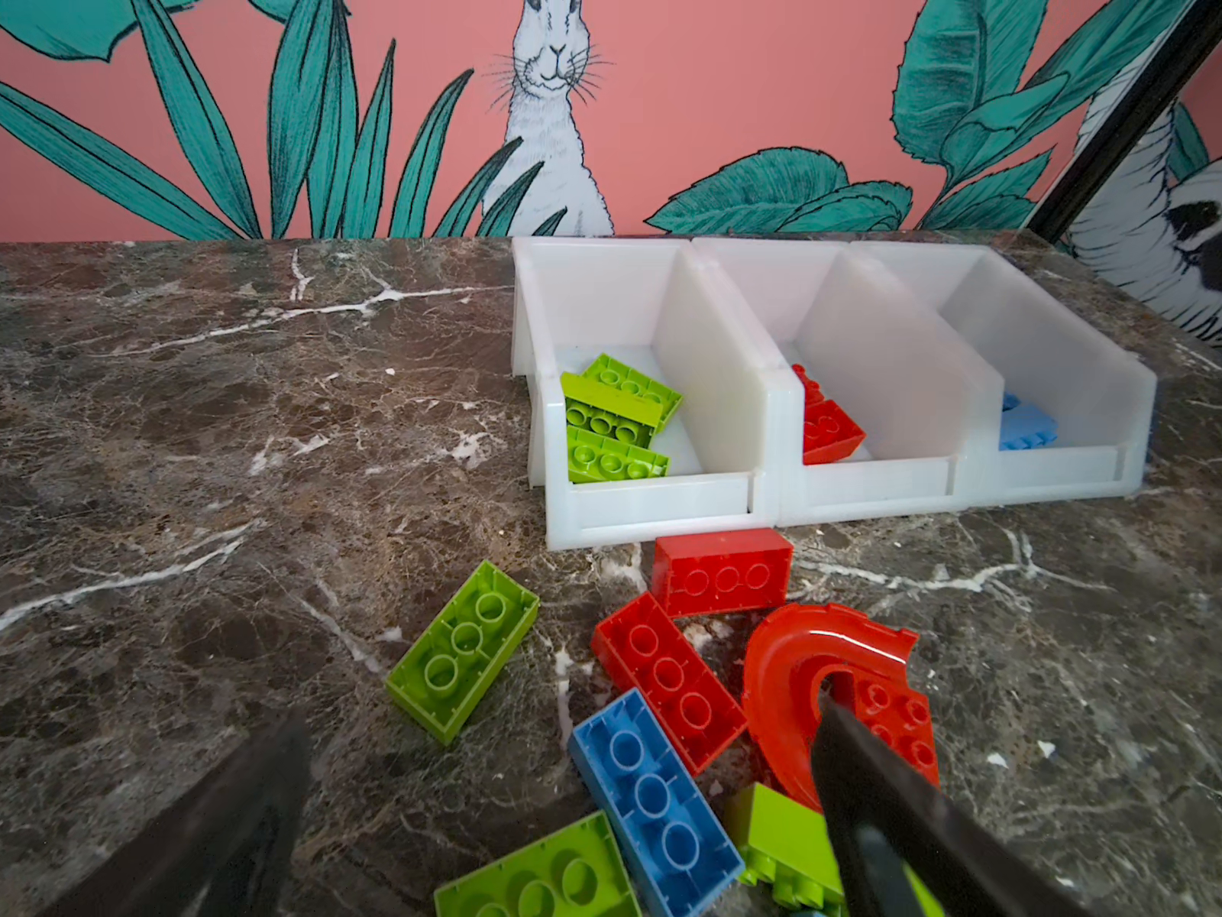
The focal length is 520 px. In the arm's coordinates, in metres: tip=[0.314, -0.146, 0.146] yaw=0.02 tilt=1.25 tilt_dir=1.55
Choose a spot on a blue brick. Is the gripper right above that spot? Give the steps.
Blue brick: pixel (653, 803)
Spot straight below the gripper: (510, 858)
Offset right in the picture ≈ 0.051 m
Offset up in the picture ≈ 0.014 m
Picture right, in the arm's axes = (cos(yaw), sin(yaw)) = (cos(0.02), sin(0.02)) = (1.000, 0.020)
Picture up, in the arm's axes = (-sin(yaw), cos(yaw)) = (-0.020, 1.000)
Move = offset right × picture right + offset up × picture up = 0.051 × (1.000, 0.020) + 0.014 × (-0.020, 1.000) = (0.051, 0.015) m
Goal = tip + move = (0.314, -0.146) + (0.051, 0.015) = (0.365, -0.131) m
Length of the move = √(0.051² + 0.015²) = 0.053 m
Lined up (within 0.02 m)? 0.053 ≥ 0.02, so no
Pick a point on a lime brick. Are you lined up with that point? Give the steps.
Lime brick: pixel (463, 646)
Spot straight below the gripper: (510, 858)
Offset right in the picture ≈ -0.025 m
Offset up in the picture ≈ 0.070 m
Picture right, in the arm's axes = (cos(yaw), sin(yaw)) = (cos(0.02), sin(0.02)) = (1.000, 0.020)
Picture up, in the arm's axes = (-sin(yaw), cos(yaw)) = (-0.020, 1.000)
Move = offset right × picture right + offset up × picture up = -0.025 × (1.000, 0.020) + 0.070 × (-0.020, 1.000) = (-0.026, 0.070) m
Goal = tip + move = (0.314, -0.146) + (-0.026, 0.070) = (0.288, -0.076) m
Length of the move = √((-0.026)² + 0.070²) = 0.075 m
Lined up (within 0.02 m)? 0.075 ≥ 0.02, so no
